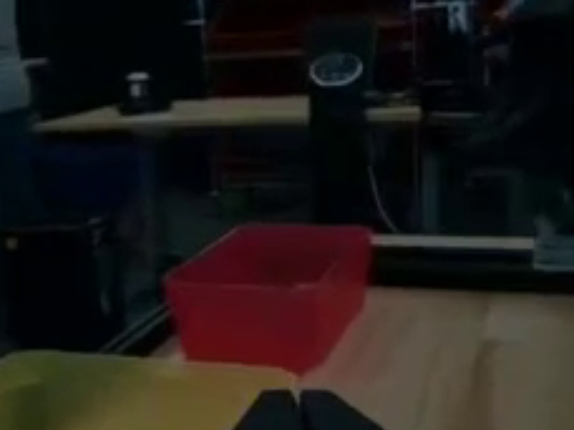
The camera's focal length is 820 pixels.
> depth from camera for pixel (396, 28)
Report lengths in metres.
Roughly 3.853 m.
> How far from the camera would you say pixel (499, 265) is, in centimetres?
Roughly 76.6 cm.
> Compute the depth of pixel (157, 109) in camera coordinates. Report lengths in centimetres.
Roughly 348.9 cm.
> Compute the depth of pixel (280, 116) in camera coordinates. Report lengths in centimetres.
Roughly 300.5 cm.
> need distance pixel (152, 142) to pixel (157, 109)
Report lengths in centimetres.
Roughly 14.0 cm.
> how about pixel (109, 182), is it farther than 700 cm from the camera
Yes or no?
No.
